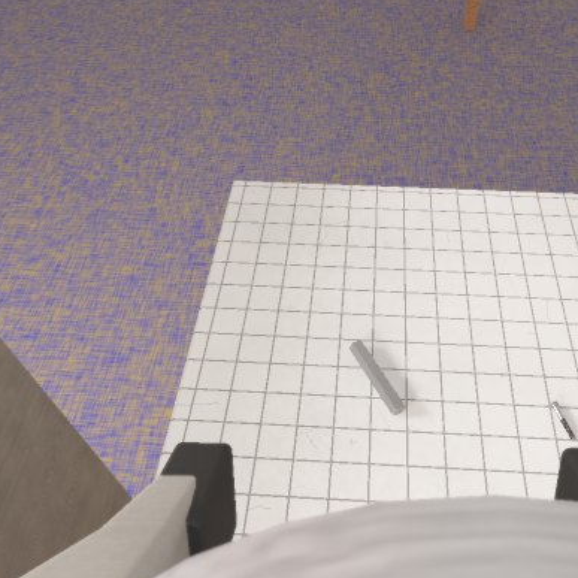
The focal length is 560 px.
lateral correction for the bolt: right
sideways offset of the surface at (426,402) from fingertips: right by 37 mm
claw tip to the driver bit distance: 216 mm
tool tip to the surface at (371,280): 280 mm
